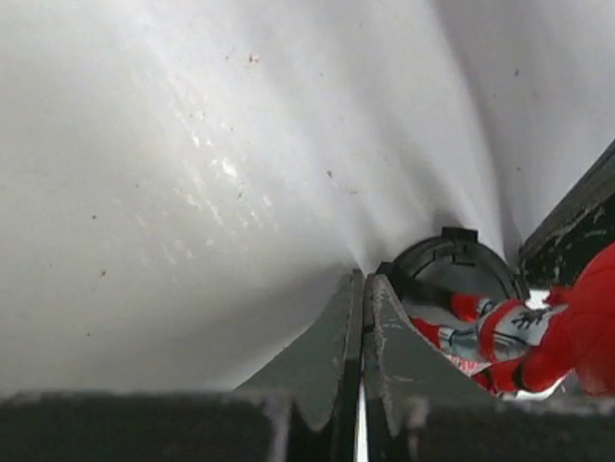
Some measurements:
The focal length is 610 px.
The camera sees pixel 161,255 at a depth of 13 centimeters.
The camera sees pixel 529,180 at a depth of 18 centimeters.
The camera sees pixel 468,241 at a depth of 17 centimeters.
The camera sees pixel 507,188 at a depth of 18 centimeters.
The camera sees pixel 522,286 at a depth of 18 centimeters.
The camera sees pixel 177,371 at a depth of 14 centimeters.
